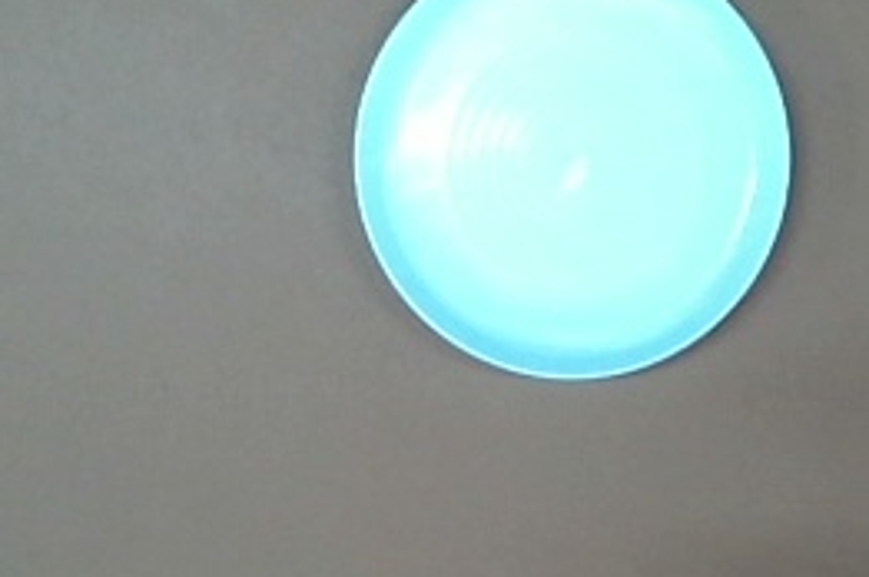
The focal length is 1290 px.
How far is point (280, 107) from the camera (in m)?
0.567
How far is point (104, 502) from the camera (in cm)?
59.3
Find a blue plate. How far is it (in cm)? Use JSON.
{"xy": [568, 160], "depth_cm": 56.0}
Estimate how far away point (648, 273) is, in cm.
56.6
